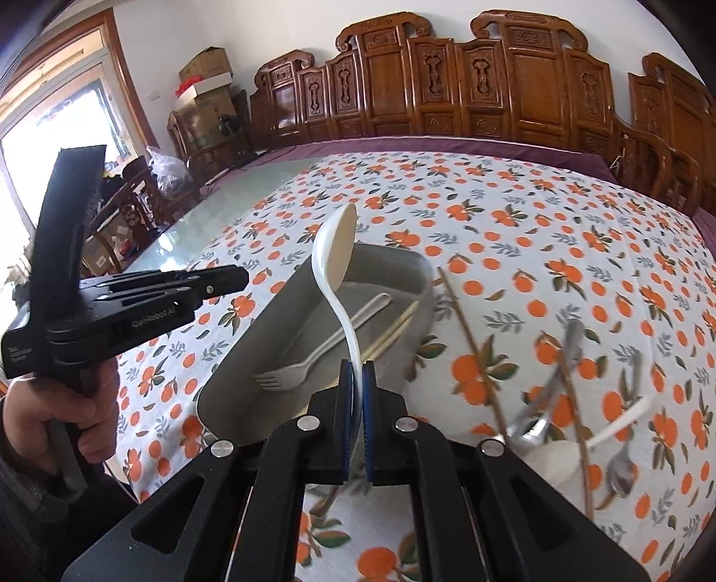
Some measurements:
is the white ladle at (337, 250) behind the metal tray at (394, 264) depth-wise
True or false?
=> False
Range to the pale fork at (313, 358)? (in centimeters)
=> 23.5 centimeters
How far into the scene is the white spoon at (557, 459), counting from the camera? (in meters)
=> 0.133 meters
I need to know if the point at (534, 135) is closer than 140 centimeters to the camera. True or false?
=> True
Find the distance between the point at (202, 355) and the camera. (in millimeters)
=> 287 millimeters
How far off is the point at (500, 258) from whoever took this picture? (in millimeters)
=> 282 millimeters
